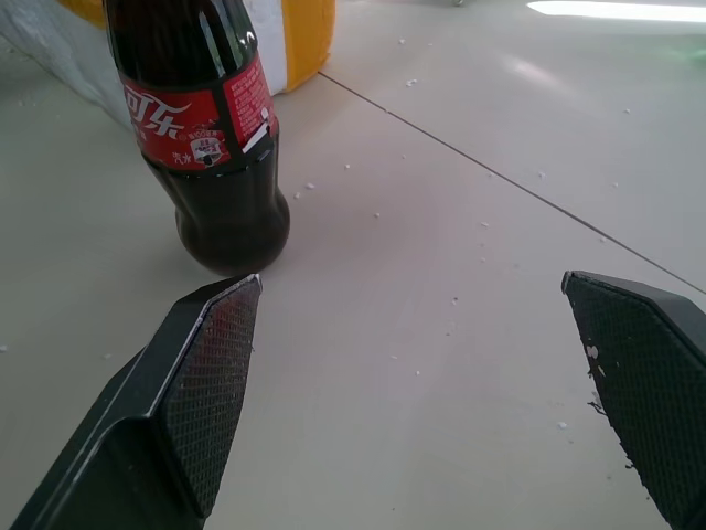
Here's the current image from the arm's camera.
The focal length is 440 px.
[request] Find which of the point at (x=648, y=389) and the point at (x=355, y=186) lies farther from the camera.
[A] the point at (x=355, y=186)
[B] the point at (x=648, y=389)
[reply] [A]
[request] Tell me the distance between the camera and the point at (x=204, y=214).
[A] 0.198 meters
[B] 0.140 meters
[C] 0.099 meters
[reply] [A]
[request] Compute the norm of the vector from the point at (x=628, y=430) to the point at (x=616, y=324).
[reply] 0.019 meters
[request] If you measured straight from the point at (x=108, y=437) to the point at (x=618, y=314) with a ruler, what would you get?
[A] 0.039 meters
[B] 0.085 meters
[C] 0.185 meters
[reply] [B]
